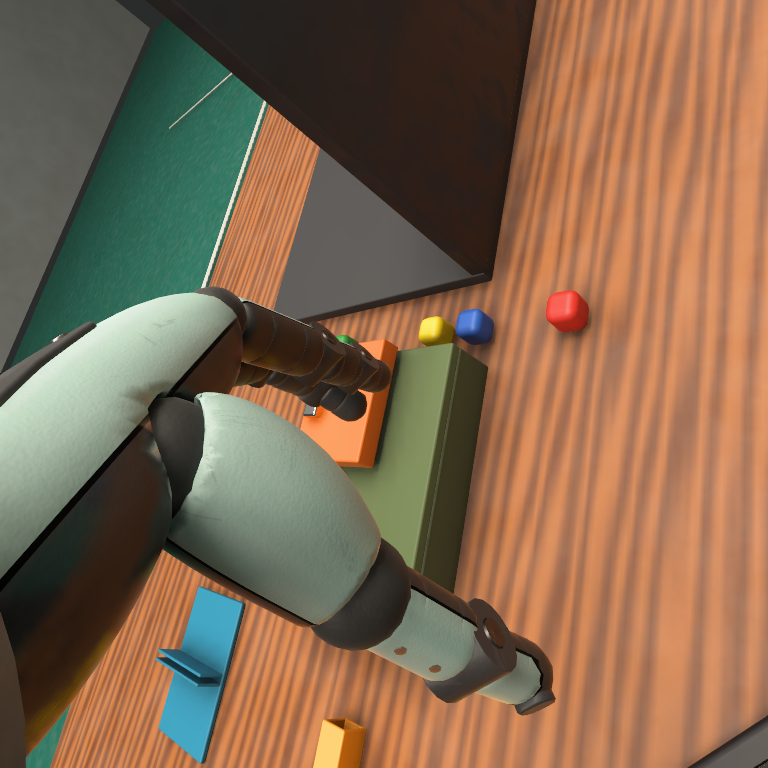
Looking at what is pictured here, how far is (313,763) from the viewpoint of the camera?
0.425 metres

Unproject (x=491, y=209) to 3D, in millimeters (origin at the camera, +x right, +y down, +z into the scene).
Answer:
(93, -151, 478)

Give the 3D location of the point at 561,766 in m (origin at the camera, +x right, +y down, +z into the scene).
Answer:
(0.099, 0.214, 0.309)

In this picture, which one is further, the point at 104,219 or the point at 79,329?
the point at 104,219

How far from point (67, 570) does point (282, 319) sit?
86 mm

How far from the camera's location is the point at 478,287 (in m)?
0.485

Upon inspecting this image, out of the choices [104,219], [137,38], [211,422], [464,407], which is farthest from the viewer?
[137,38]

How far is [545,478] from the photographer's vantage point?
378mm

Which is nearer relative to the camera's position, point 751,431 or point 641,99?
point 751,431

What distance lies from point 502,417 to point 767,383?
0.169 meters

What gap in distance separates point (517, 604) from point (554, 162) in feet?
1.178

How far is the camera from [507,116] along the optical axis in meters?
0.509

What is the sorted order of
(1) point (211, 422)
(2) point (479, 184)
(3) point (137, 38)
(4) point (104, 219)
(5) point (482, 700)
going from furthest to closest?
(3) point (137, 38) → (4) point (104, 219) → (2) point (479, 184) → (5) point (482, 700) → (1) point (211, 422)

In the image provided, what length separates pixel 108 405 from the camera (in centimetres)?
6.9

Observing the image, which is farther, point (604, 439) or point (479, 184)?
point (479, 184)

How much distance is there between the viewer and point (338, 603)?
8.3 cm

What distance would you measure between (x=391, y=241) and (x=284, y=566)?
526 mm

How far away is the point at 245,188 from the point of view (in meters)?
0.946

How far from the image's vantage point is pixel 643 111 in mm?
431

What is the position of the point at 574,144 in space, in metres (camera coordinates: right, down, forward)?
(0.161, -0.203, 0.468)

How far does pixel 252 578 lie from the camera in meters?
0.078

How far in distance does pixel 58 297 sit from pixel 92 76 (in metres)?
3.492

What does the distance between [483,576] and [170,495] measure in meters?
0.348
